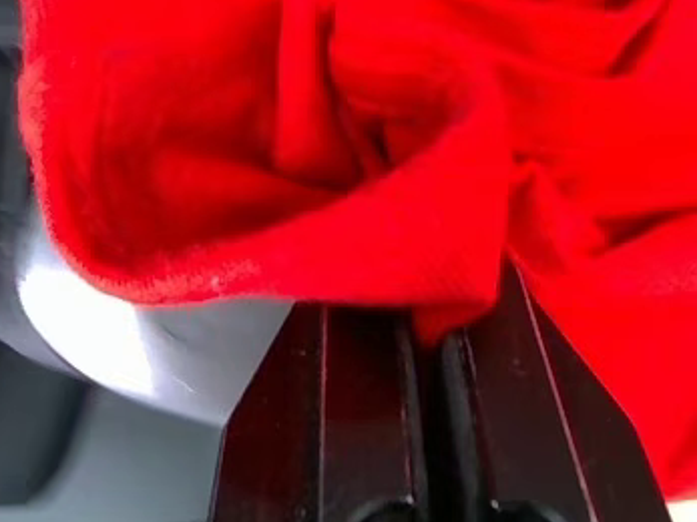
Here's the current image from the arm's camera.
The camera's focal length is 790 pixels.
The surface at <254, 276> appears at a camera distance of 7cm.
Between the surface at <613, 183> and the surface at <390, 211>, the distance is 4cm.
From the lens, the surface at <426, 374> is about 7cm away.
